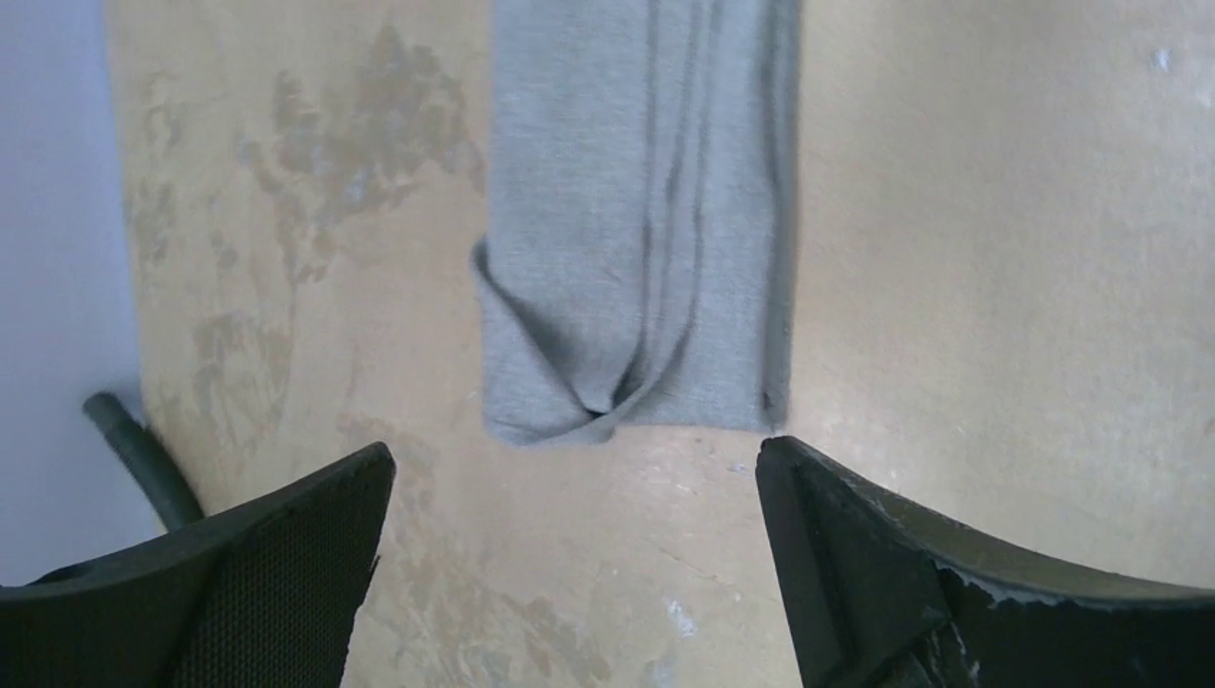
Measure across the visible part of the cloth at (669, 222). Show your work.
True size: about 13.9 cm
Edges: (490, 219), (790, 225)
Apparent size = sqrt((790 - 490)^2 + (225 - 219)^2) = 300 px
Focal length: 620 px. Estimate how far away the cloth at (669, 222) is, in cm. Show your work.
Depth = focal length * true size / apparent size = 620 * 13.9 / 300 = 28.7 cm
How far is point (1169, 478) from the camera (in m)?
0.22
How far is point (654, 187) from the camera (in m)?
0.27
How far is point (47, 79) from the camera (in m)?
0.43
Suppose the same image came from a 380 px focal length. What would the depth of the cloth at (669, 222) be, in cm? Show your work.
Depth = focal length * true size / apparent size = 380 * 13.9 / 300 = 17.6 cm
